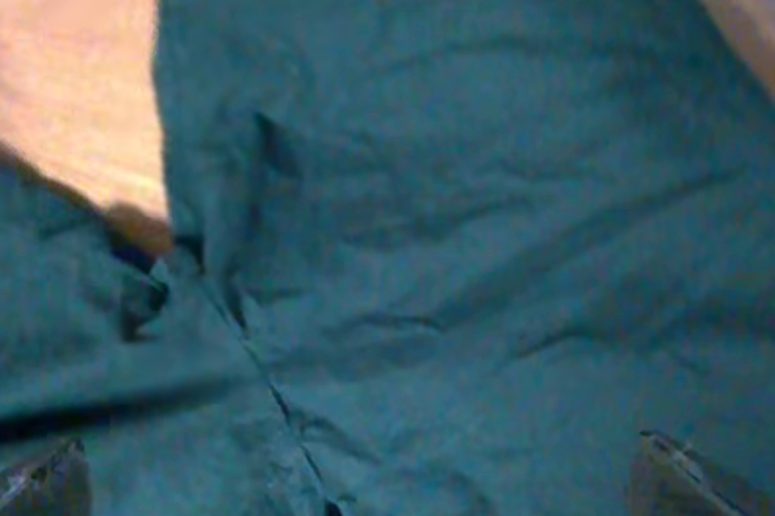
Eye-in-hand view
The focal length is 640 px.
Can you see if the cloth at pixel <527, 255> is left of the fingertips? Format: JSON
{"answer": false}
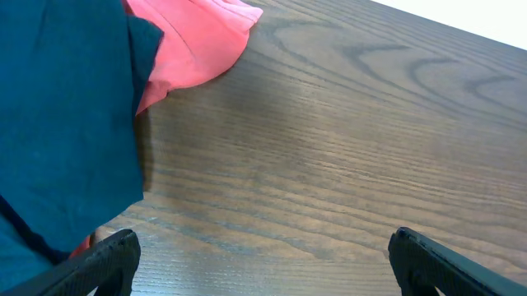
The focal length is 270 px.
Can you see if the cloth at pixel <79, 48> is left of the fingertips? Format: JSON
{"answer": true}
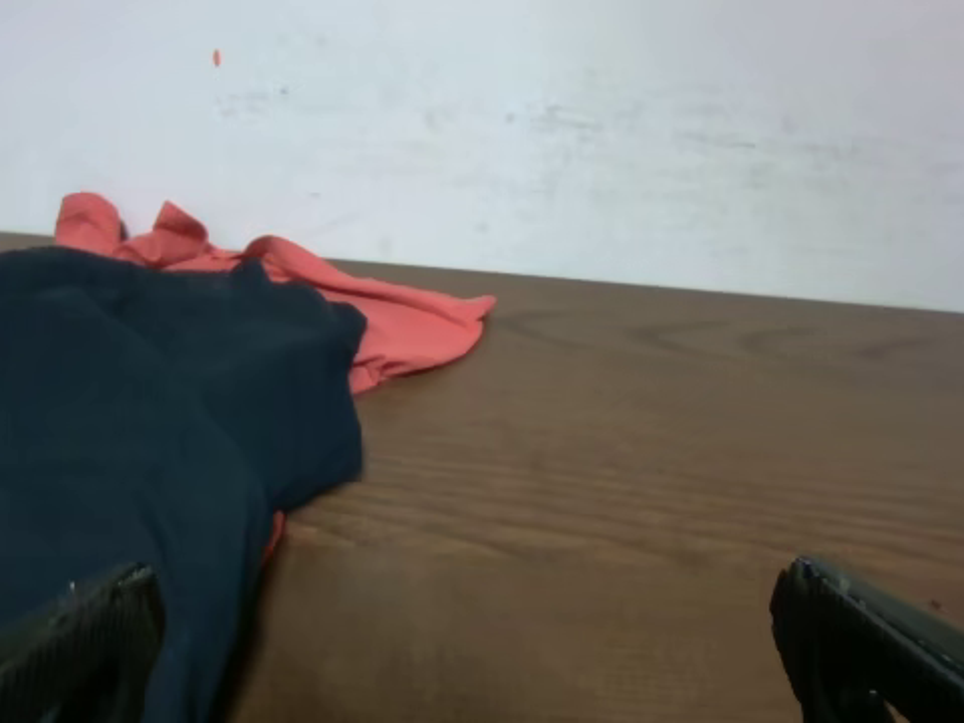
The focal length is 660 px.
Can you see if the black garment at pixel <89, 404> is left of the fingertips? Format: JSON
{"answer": true}
